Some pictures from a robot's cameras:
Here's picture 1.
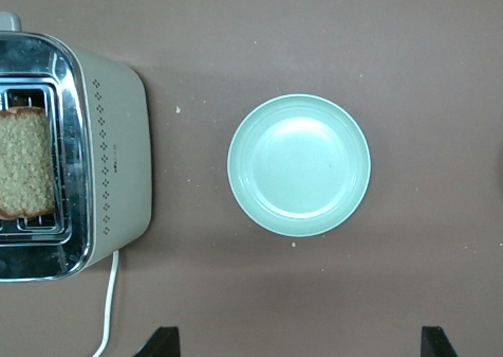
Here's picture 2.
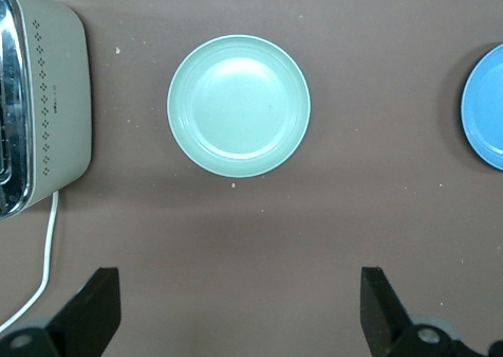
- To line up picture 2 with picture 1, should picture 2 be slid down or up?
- Down.
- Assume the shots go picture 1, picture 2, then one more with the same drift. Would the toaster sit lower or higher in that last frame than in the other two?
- Higher.
